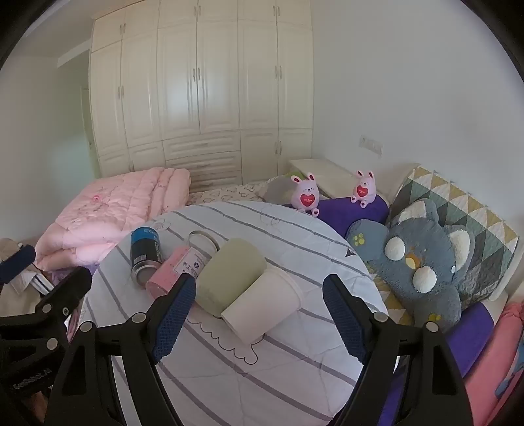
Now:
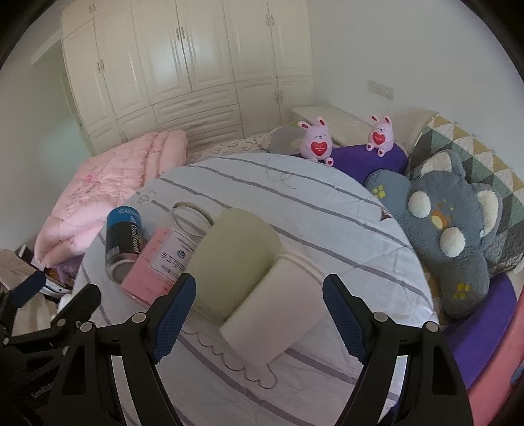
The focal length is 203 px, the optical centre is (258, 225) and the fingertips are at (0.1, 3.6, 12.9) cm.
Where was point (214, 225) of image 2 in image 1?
[219, 250]
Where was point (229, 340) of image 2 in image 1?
[227, 319]
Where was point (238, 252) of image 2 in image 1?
[238, 266]
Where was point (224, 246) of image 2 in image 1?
[229, 261]
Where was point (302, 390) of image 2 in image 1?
[276, 367]
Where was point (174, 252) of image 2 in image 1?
[191, 263]
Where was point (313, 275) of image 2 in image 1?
[290, 285]
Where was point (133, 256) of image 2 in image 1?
[156, 264]
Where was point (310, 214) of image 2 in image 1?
[290, 249]
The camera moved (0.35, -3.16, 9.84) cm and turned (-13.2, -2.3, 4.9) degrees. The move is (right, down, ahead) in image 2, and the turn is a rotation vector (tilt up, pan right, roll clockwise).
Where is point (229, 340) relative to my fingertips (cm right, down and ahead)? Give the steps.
In image 1: (227, 319)
Lens distortion: large, but it mostly cancels out here
With the camera's turn undone = (227, 319) rotated by (13.2, 2.3, -4.9) degrees = (243, 268)
Parallax in y = 268 − 340 = -72 px
Pixels from centre = 268 − 225 = 43 px
Depth = (focal length × move down − pixels from centre × move ahead) ÷ parallax = (203 × (-3.16) − 43 × 9.84) ÷ (-72) = (-641.48 − 423.12) ÷ (-72) = -1064.6 ÷ (-72) = 14.8 cm
Right of the camera ≈ -2.4 cm
Down from the camera ≈ 9.7 cm
Offset = (right, down, depth) − fingertips = (-2.4, 9.7, 14.8) − (0.1, 3.6, 12.9) = (-2.5, 6.1, 1.9) cm
Between the fingers? no
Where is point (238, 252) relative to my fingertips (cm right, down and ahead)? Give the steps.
In image 1: (238, 266)
Lens distortion: small
With the camera's turn undone = (238, 266) rotated by (13.2, 2.3, -4.9) degrees = (248, 220)
Parallax in y = 220 − 252 = -32 px
Pixels from centre = 220 − 225 = -5 px
Depth = (focal length × move down − pixels from centre × move ahead) ÷ parallax = (203 × (-3.16) − (-5) × 9.84) ÷ (-32) = (-641.48 − (-49.2)) ÷ (-32) = -592.28 ÷ (-32) = 18.5 cm
Right of the camera = (x − centre x) × depth ÷ focal length = (238 − 258) × 18.5 ÷ 203 = -1.8 cm
Down from the camera = (y − centre y) × depth ÷ focal length = (252 − 225) × 18.5 ÷ 203 = 2.5 cm
Offset = (right, down, depth) − fingertips = (-1.8, 2.5, 18.5) − (0.1, 3.6, 12.9) = (-1.9, -1.1, 5.6) cm
Between the fingers? no
